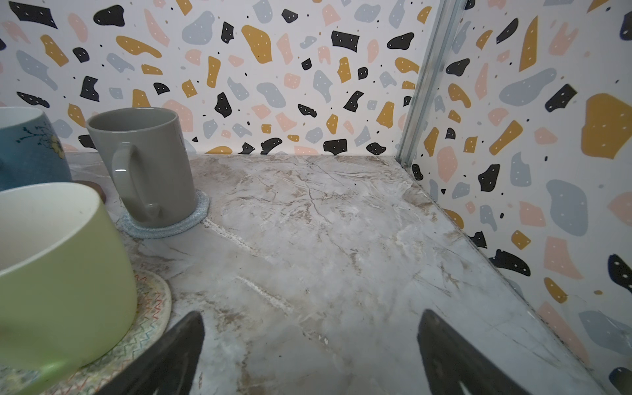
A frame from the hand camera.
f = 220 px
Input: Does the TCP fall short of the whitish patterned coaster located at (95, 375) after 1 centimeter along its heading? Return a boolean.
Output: true
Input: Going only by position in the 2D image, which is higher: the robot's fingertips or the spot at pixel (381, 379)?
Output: the robot's fingertips
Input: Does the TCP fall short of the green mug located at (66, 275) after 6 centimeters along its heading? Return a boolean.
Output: false
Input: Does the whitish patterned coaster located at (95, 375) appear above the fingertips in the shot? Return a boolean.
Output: false
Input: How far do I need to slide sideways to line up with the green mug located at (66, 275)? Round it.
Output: 13 centimeters to the left
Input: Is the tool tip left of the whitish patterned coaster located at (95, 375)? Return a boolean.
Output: false
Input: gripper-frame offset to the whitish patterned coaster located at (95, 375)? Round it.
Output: 16 centimeters to the left, 9 centimeters down and 3 centimeters forward
